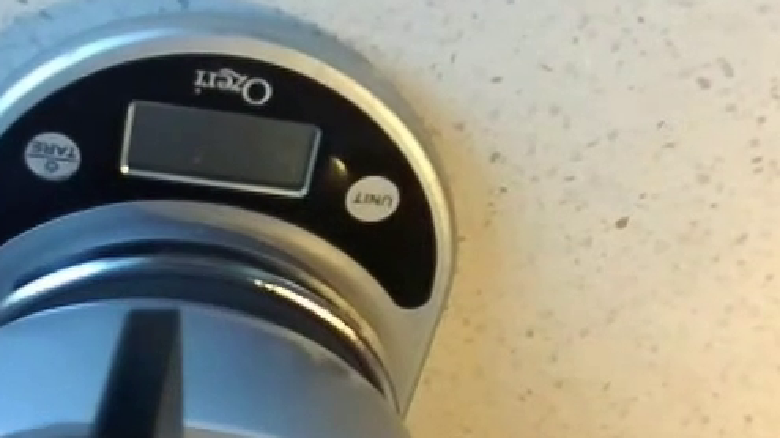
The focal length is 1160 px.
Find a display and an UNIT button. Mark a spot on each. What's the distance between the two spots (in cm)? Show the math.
Display: at (191, 145), depth ≈ 31.6 cm
UNIT button: at (374, 193), depth ≈ 32.6 cm
Difference in the image plane ≈ 5.3 cm
Depth difference = 32.6 - 31.6 = 1.0 cm
Total distance = sqrt(difference in the image plane^2 + depth difference^2) = sqrt(5.3^2 + 1.0^2) = 5.4 cm
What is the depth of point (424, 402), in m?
0.407
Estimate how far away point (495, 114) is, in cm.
33.9
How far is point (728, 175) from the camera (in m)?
0.355
